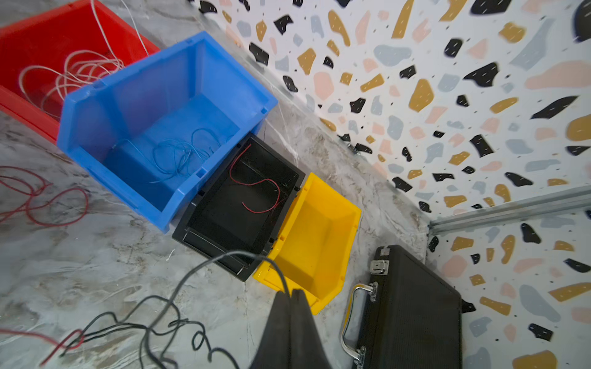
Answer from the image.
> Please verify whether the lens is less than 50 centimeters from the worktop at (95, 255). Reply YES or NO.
YES
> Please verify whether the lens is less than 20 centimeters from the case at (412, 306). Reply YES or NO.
NO
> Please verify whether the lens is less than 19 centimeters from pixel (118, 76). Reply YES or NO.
NO
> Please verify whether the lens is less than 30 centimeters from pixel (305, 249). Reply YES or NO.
NO
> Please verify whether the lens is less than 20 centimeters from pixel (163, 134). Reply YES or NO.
NO
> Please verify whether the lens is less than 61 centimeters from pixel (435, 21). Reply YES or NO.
YES
